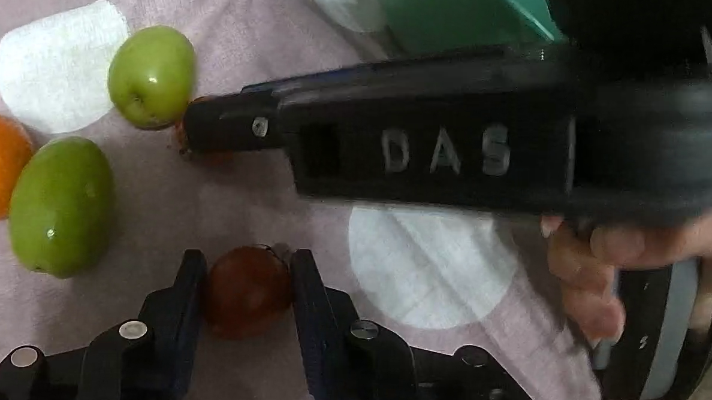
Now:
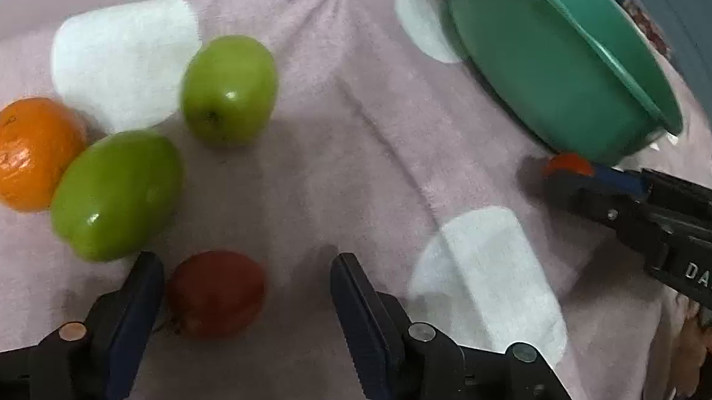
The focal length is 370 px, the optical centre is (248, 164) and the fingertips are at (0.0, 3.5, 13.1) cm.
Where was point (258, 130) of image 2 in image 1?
[182, 106]
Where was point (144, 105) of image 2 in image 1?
[83, 104]
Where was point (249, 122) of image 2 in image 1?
[173, 99]
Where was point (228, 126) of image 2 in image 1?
[153, 105]
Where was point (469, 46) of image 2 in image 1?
[385, 17]
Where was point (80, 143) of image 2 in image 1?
[29, 149]
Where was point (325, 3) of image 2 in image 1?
out of view
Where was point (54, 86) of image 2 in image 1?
[0, 97]
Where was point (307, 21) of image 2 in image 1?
[226, 8]
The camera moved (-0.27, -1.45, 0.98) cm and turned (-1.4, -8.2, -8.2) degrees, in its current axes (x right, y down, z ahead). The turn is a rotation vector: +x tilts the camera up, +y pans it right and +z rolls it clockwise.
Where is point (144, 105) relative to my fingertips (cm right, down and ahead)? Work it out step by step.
Match in image 1: (83, 104)
Lens distortion: too large to triangulate
Depth by eye ≈ 15.2 cm
Right of the camera ≈ -4.5 cm
Down from the camera ≈ -2.5 cm
Offset = (right, down, depth) - fingertips = (-4.5, -2.5, 15.2) - (0.0, 3.5, 13.1) = (-4.5, -6.0, 2.1) cm
Would the fingertips close on that exact spot? no
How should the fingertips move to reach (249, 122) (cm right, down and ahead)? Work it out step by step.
Match in image 1: (173, 99)
Lens distortion: small
Without the rotation = (173, 99) rotated by (1.4, 8.2, 8.2) degrees = (237, 85)
Shift in y = 85 - 122 = -37 px
Pixels from centre = 85 - 164 = -79 px
Depth = (focal length · move down - pixels from centre · move ahead) / shift = (370 · (-1.45) - (-79) · 0.98) / (-37) = (-536.5 - (-77.42)) / (-37) = -459.08 / (-37) = 12.4 cm
Right of the camera = (x - centre x) · depth / focal length = (249 - 248) · 12.4 / 370 = 0.0 cm
Down from the camera = (y - centre y) · depth / focal length = (122 - 164) · 12.4 / 370 = -1.4 cm
Offset = (right, down, depth) - fingertips = (0.0, -1.4, 12.4) - (0.0, 3.5, 13.1) = (0.0, -4.9, -0.7) cm
Would the fingertips close on that exact spot? no
